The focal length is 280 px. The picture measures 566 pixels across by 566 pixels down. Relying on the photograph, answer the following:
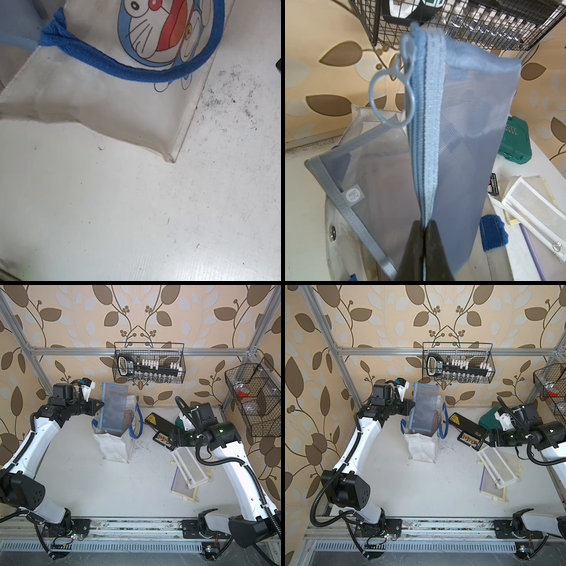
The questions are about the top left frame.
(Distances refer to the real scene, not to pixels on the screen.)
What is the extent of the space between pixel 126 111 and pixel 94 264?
0.281m

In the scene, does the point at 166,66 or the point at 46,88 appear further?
the point at 166,66

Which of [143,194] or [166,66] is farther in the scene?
[143,194]

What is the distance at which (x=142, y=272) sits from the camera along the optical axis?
1.488 ft

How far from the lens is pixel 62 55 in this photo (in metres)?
0.289

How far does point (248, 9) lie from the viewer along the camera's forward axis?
16.14 inches

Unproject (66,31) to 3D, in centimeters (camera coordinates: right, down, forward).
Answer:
(-5.2, -8.0, 26.6)

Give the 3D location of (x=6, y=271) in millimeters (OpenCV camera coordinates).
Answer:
(-243, 241, 656)

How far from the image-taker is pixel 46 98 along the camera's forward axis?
0.303 m

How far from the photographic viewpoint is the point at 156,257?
442 mm

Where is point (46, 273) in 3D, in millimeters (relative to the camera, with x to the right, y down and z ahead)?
(-157, 229, 585)

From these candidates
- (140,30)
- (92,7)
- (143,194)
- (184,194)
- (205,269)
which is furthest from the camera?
(143,194)

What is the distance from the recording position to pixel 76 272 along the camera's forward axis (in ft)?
1.776

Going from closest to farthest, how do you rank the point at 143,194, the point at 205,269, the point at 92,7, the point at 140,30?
1. the point at 92,7
2. the point at 140,30
3. the point at 205,269
4. the point at 143,194

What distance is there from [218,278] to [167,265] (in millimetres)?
85

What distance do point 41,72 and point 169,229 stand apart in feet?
0.861

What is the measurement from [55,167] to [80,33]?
0.376 m

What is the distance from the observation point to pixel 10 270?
64.8cm

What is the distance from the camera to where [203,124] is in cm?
42.8

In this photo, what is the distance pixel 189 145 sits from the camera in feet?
1.435

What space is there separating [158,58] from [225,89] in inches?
5.00

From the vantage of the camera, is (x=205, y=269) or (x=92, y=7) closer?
(x=92, y=7)

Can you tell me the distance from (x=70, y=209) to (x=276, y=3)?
48.0cm
